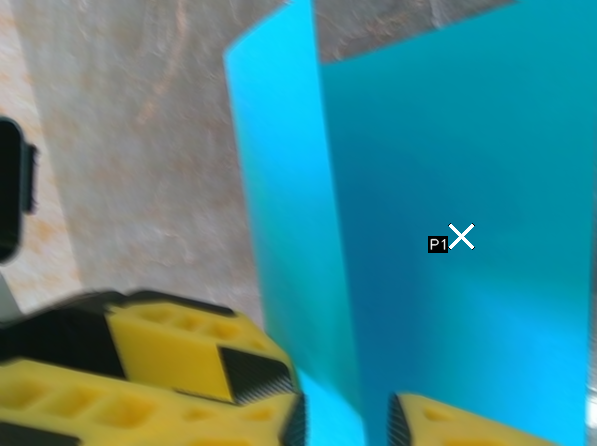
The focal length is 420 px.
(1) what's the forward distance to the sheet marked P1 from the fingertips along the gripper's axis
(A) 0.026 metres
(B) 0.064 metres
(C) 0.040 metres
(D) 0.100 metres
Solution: (C) 0.040 metres
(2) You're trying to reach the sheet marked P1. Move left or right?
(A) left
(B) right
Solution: (B) right
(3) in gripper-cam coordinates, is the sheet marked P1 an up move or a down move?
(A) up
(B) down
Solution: (A) up
